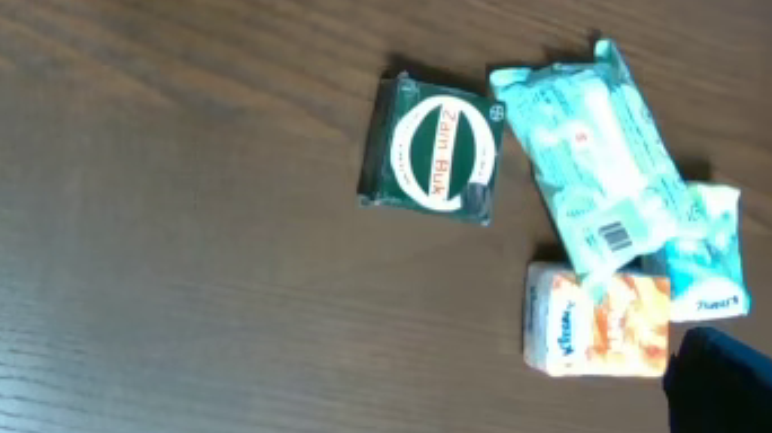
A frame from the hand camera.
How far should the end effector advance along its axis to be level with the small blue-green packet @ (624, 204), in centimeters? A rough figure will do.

about 24 centimeters

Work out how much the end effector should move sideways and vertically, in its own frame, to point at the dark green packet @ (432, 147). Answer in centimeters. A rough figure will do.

right by 6 centimeters / down by 10 centimeters

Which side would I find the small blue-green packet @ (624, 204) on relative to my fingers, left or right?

right

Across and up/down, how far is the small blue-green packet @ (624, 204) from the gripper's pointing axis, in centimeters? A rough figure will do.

right by 16 centimeters / down by 13 centimeters

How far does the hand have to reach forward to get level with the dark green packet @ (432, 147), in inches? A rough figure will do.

about 10 inches

